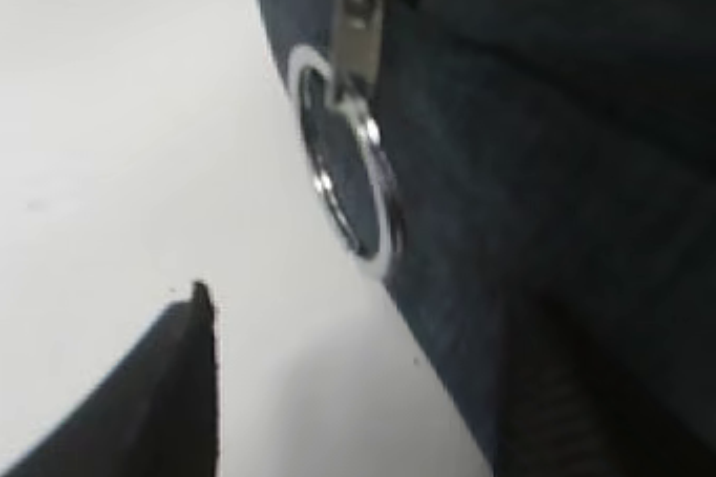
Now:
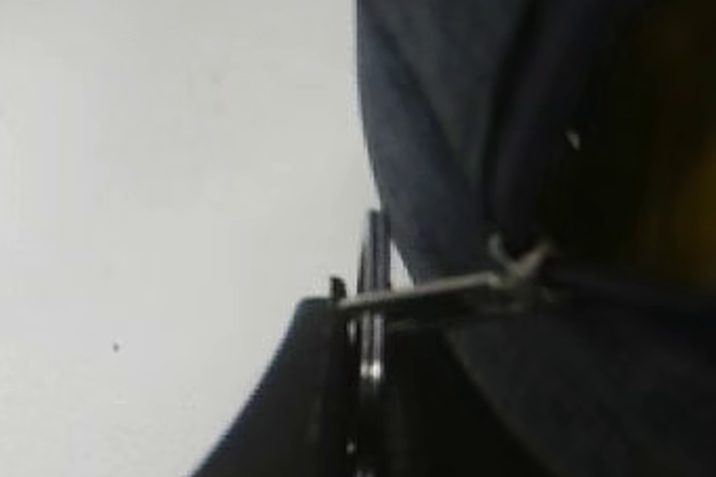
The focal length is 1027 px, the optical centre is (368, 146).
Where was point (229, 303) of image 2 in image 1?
[142, 164]
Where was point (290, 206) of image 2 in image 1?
[200, 82]
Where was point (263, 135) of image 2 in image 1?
[176, 21]
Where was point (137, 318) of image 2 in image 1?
[56, 177]
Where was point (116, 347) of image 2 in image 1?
[36, 202]
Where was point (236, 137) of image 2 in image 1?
[150, 23]
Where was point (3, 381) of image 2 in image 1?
out of view
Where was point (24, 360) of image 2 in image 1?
out of view
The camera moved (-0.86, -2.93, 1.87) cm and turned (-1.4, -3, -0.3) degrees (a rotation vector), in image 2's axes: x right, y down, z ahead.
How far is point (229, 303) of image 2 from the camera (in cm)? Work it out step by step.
In image 1: (142, 164)
Lens distortion: small
Without the rotation = (142, 164) rotated by (1.4, 3, 0.3) degrees = (198, 138)
Disparity in y = 138 - 303 = -165 px
Pixels from centre = 138 - 146 = -8 px
Depth = (focal length * move down - pixels from centre * move ahead) / disparity = (1027 * (-2.93) - (-8) * 1.87) / (-165) = (-3009.11 - (-14.96)) / (-165) = -2994.15 / (-165) = 18.1 cm
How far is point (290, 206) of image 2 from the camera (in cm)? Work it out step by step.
In image 1: (200, 82)
Lens distortion: small
Without the rotation = (200, 82) rotated by (1.4, 3, 0.3) degrees = (255, 57)
Disparity in y = 57 - 206 = -149 px
Pixels from centre = 57 - 146 = -89 px
Depth = (focal length * move down - pixels from centre * move ahead) / disparity = (1027 * (-2.93) - (-89) * 1.87) / (-149) = (-3009.11 - (-166.43)) / (-149) = -2842.68 / (-149) = 19.1 cm
